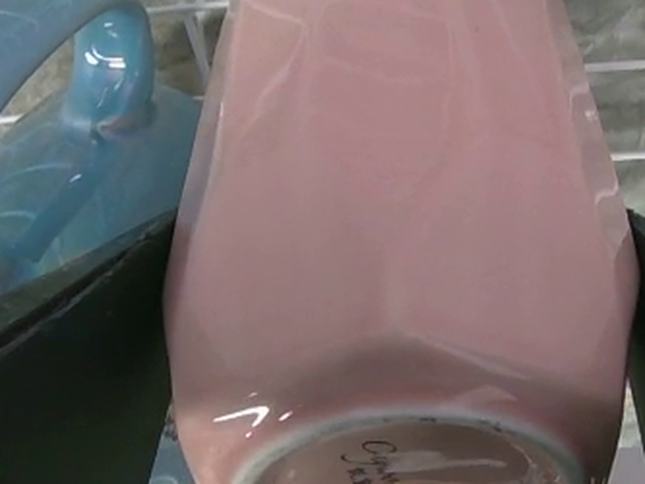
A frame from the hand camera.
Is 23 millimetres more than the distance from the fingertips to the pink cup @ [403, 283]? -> no
